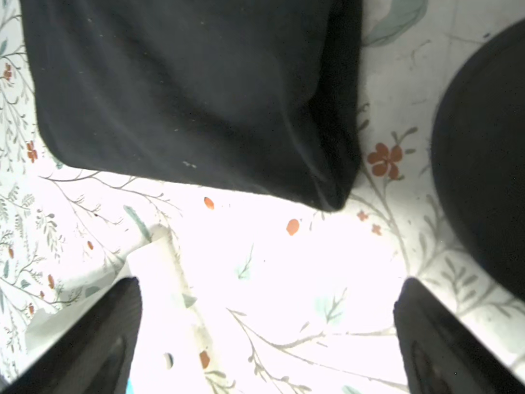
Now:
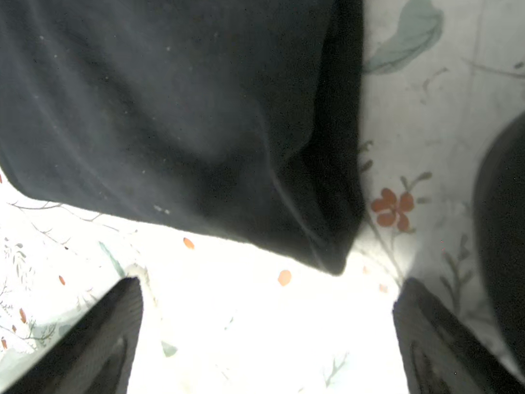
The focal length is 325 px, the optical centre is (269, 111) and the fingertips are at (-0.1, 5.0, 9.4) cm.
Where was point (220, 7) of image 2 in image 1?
out of view
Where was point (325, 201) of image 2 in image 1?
[329, 151]
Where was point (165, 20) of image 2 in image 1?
[200, 0]
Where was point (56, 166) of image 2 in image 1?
[95, 134]
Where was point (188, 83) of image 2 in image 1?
[217, 51]
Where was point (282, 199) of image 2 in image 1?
[294, 146]
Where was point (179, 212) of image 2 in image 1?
[204, 166]
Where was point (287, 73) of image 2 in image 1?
[300, 38]
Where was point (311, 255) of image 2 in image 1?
[317, 196]
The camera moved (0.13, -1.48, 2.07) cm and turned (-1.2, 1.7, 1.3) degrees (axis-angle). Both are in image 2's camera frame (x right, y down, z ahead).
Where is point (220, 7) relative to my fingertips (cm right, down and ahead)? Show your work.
In image 1: out of view, so can't triangulate
Estimated depth: about 9.8 cm
Right of the camera: about -1.5 cm
Down from the camera: about -2.9 cm
Offset = (right, down, depth) - fingertips = (-1.5, -2.9, 9.8) - (-0.1, 5.0, 9.4) = (-1.4, -7.9, 0.4) cm
Between the fingers? no
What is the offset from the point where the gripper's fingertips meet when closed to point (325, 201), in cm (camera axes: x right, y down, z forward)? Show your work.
In image 1: (329, 151)
Lens distortion: small
With the camera's turn undone = (329, 151) rotated by (1.2, -1.7, -1.3) degrees = (320, 143)
Disparity in y = 143 - 201 = -58 px
Pixels from centre = 143 - 111 = 32 px
Depth = (focal length * move down - pixels from centre * move ahead) / disparity = (325 * (-1.48) - 32 * 2.07) / (-58) = (-481 - 66.24) / (-58) = -547.24 / (-58) = 9.4 cm
Right of the camera: about 1.6 cm
Down from the camera: about 2.4 cm
Offset = (right, down, depth) - fingertips = (1.6, 2.4, 9.4) - (-0.1, 5.0, 9.4) = (1.7, -2.6, 0.0) cm
Between the fingers? no
